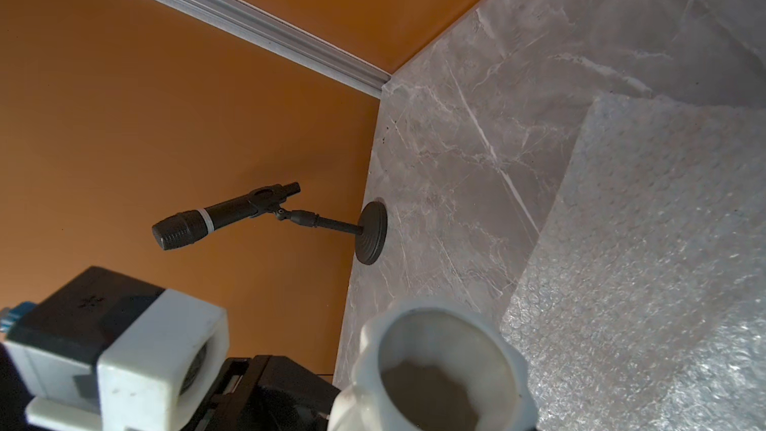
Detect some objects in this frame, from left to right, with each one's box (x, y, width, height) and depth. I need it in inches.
black microphone: [152, 183, 149, 67]; 18.2 in
black microphone stand: [152, 183, 236, 82]; 21.3 in

